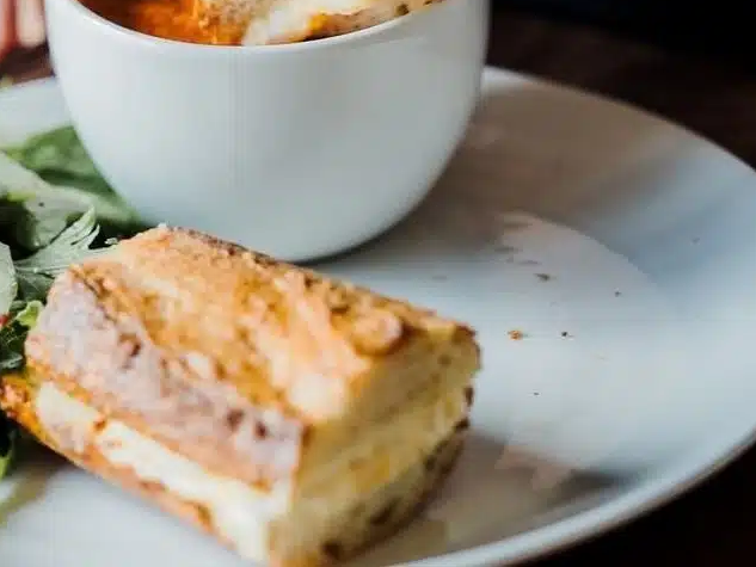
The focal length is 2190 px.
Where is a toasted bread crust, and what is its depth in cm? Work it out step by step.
Pixel: (220, 349)
Endpoints: (30, 334), (474, 352)
Apparent size = √((474 - 30)² + (352 - 334)²) = 444 px
Real size ≈ 9.1 cm
Distance from the camera = focal length × real size / apparent size = 2190 × 9.1 / 444 = 44.9 cm
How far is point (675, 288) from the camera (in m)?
0.533
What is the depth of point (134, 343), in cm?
45.2
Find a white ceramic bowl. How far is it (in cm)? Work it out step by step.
Pixel: (260, 104)
Endpoints: (49, 36), (454, 147)
Apparent size = √((454 - 49)² + (147 - 36)²) = 420 px
Real size ≈ 10.3 cm
Distance from the camera = focal length × real size / apparent size = 2190 × 10.3 / 420 = 53.7 cm
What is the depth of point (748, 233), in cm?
54.2
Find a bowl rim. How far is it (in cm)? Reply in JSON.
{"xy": [209, 48], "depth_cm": 51.3}
